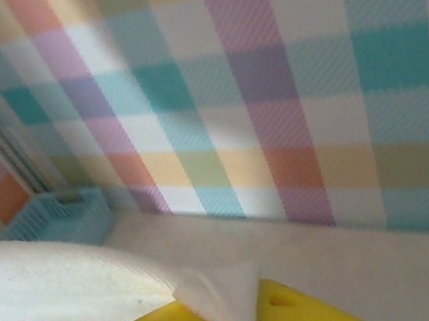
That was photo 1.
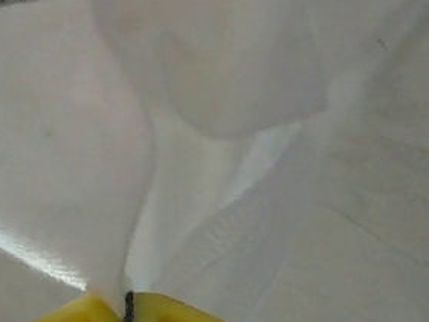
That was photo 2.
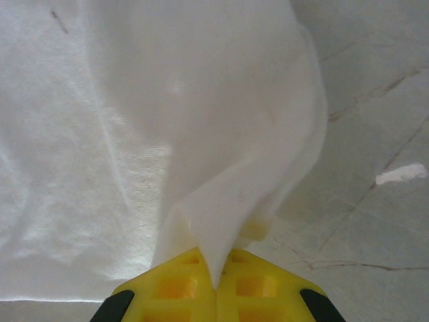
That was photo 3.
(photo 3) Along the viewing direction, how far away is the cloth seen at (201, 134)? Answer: about 10.4 cm
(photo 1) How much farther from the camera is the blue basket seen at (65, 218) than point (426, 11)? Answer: about 57.0 cm
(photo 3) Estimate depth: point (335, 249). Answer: about 10.2 cm
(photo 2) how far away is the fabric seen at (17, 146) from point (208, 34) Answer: about 8.7 cm
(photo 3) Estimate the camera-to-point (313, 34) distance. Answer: about 8.0 cm
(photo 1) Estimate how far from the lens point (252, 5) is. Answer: about 51.9 cm
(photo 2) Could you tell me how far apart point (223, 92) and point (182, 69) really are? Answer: about 2.0 cm
